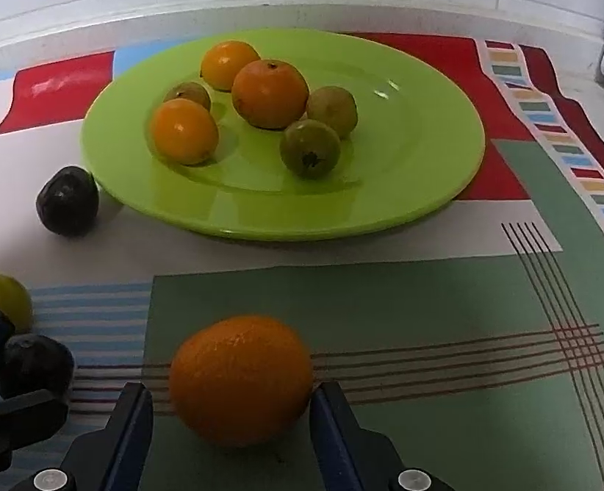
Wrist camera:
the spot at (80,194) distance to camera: 0.174 m
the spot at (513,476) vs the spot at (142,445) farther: the spot at (513,476)
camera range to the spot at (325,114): 0.216 m
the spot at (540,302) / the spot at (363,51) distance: 0.203 m
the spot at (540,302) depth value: 0.170 m
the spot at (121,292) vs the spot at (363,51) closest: the spot at (121,292)
